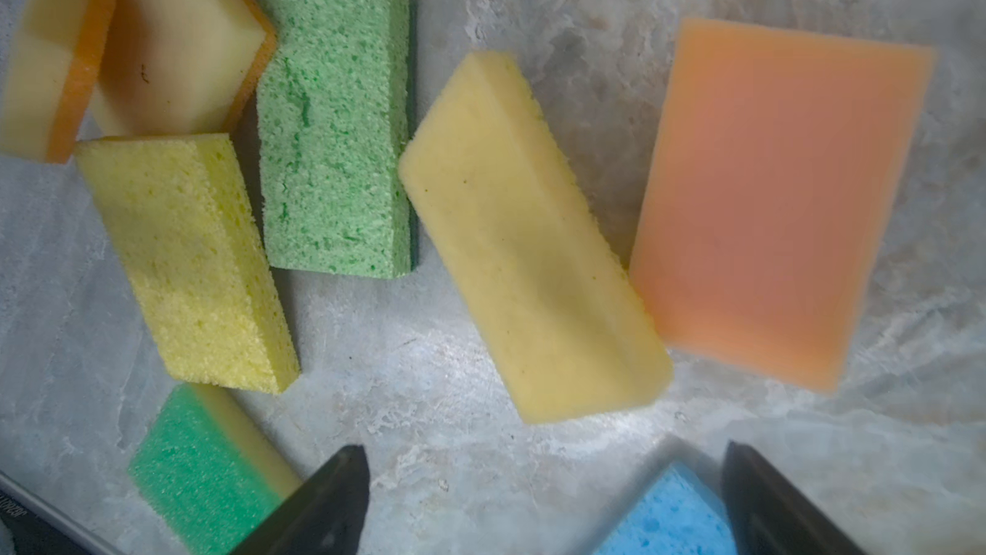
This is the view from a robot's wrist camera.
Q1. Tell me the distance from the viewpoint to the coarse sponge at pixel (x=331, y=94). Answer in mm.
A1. 179 millimeters

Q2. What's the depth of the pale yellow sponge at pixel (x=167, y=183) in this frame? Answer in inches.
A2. 7.1 inches

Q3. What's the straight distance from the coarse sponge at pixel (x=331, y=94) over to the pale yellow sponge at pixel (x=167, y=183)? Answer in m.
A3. 0.081 meters

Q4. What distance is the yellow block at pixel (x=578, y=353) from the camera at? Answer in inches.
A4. 5.5 inches

